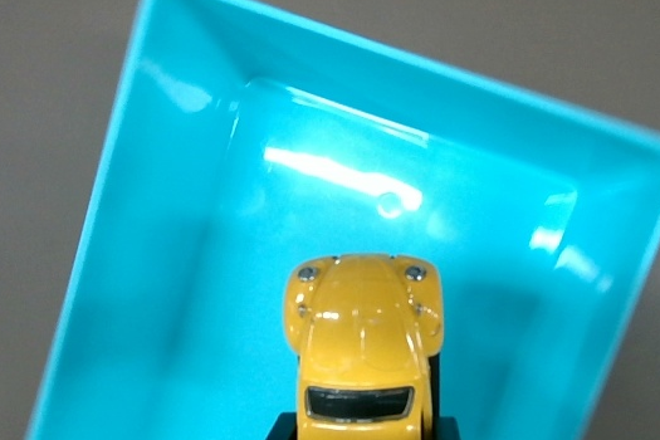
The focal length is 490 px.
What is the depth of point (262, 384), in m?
0.322
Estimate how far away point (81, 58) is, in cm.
30.8
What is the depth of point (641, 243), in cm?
22.3
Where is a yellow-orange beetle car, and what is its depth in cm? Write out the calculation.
Position in the image: (358, 402)
Edge pixels: (297, 415), (432, 407)
Size in the image = sqrt((432 - 297)^2 + (415 - 407)^2) = 135 px
Actual size ≈ 4.0 cm
Depth = focal length * actual size / size in the image = 490 * 4.0 / 135 = 14.5 cm
